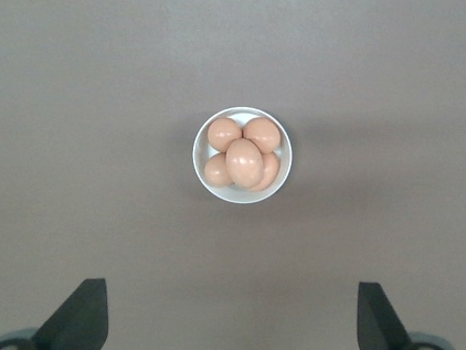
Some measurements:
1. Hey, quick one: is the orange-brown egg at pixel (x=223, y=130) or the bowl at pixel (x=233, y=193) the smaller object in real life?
The orange-brown egg
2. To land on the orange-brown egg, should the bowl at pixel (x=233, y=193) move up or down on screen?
Up
